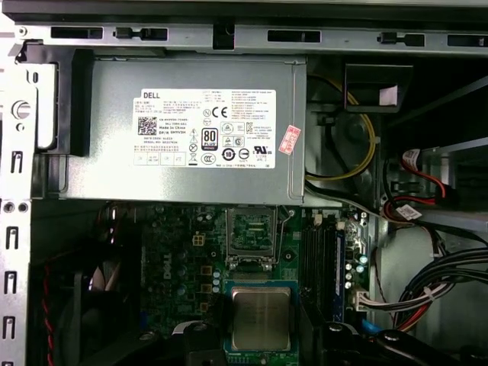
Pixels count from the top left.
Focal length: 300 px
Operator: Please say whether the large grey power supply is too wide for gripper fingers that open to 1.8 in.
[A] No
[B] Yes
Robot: B
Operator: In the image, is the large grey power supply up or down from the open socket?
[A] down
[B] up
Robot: B
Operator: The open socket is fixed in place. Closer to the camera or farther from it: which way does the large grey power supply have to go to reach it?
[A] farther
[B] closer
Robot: A
